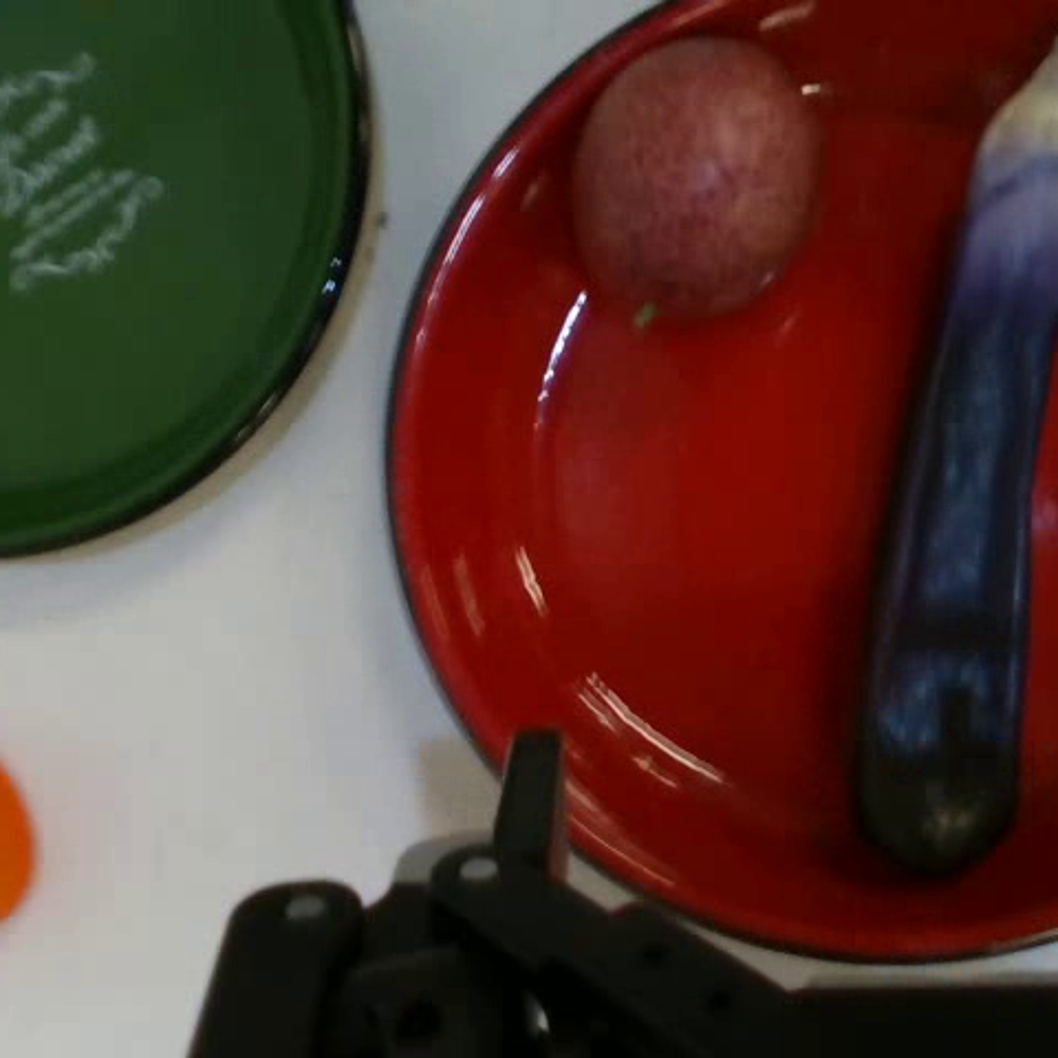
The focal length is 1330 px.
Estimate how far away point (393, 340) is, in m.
0.381
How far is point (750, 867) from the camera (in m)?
0.337
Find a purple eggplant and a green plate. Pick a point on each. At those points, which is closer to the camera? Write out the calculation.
Purple eggplant: pixel (984, 508), depth ≈ 32.2 cm
Green plate: pixel (104, 331), depth ≈ 39.1 cm
Compare the depths: 32.2 < 39.1
Closer: purple eggplant
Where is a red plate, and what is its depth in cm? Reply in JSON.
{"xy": [457, 554], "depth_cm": 35.1}
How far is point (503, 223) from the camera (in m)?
0.348
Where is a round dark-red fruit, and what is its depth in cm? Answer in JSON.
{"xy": [697, 166], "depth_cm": 31.0}
